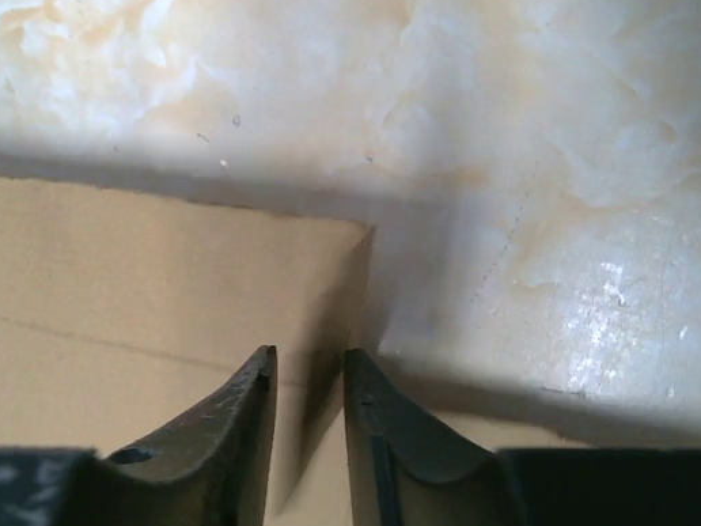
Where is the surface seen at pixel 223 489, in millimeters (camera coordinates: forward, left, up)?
(68, 17, -30)

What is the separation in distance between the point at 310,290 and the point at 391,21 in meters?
0.092

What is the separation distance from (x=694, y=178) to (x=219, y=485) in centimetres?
15.7

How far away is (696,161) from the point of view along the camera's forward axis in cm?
15.8

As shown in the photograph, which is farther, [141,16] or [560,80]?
[141,16]

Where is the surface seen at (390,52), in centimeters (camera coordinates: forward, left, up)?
(17.1, -1.2, 6.6)

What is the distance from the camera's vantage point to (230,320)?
20.0 cm

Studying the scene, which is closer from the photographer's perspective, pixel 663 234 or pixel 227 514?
pixel 227 514

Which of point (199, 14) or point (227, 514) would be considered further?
point (199, 14)

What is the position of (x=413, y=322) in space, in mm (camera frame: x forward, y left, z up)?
(186, -22, -21)

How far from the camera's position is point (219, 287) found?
0.199 meters

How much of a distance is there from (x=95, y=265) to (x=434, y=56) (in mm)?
150

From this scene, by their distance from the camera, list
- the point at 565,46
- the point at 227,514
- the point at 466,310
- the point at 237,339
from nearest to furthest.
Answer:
the point at 227,514
the point at 565,46
the point at 466,310
the point at 237,339

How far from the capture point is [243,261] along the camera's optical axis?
7.67 inches

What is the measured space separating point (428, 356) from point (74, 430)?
0.165 metres

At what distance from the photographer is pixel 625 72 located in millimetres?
158

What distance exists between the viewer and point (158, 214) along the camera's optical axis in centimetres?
20.0

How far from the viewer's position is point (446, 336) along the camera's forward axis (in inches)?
7.25

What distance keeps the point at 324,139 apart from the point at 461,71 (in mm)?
48

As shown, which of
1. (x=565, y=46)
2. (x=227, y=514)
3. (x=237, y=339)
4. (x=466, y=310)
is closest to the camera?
(x=227, y=514)

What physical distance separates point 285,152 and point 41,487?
16.3 cm

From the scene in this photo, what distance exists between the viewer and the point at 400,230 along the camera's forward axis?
0.181 metres

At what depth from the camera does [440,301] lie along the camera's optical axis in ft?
0.598
